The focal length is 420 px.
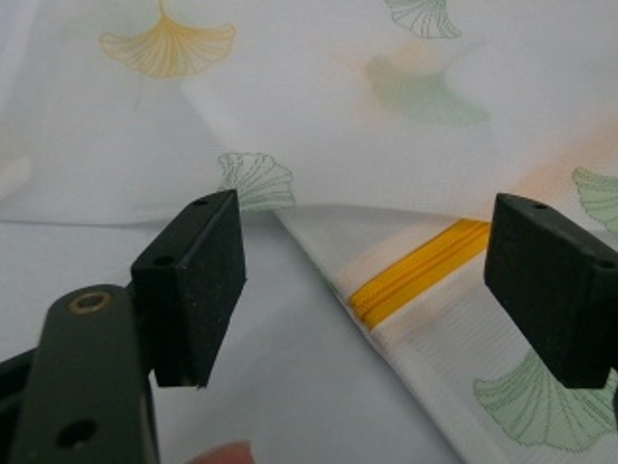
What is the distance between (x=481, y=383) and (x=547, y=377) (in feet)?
0.065

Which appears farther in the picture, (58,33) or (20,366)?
(58,33)

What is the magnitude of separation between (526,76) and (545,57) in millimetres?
16

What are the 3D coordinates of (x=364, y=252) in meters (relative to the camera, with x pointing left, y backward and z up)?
(-0.019, -0.141, -0.007)

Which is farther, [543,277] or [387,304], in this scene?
[387,304]

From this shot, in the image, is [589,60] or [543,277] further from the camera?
[589,60]

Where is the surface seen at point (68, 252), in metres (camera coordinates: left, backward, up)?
(0.083, -0.151, -0.007)

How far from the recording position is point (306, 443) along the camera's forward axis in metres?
0.117

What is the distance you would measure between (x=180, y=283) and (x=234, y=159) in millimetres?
101

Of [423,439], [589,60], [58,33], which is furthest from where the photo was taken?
[58,33]

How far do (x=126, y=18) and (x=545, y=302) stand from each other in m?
0.224

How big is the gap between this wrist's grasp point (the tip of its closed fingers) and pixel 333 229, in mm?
40

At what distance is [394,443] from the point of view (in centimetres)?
11.5

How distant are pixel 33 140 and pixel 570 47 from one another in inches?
9.18

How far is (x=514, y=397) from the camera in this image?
0.116 meters

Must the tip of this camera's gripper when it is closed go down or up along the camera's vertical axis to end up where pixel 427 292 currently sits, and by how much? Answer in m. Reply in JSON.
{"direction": "down", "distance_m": 0.024}

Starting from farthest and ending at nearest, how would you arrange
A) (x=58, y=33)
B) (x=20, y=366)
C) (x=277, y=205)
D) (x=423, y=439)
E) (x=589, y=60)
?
(x=58, y=33) → (x=589, y=60) → (x=277, y=205) → (x=423, y=439) → (x=20, y=366)

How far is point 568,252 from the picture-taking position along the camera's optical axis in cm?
7.2

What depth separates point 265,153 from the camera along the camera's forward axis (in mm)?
165

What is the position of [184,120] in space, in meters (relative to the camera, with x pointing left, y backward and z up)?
(0.051, -0.177, 0.046)

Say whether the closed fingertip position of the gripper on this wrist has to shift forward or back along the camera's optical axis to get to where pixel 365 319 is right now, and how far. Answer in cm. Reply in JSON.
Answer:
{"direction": "forward", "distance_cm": 2.2}

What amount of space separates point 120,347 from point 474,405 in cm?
9.8

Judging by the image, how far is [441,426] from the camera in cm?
11.5

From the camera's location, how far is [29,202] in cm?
16.2

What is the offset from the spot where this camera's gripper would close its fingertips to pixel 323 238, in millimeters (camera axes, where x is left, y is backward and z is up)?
(7, -38, -7)

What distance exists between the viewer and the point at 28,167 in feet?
0.558

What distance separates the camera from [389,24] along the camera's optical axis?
195 millimetres
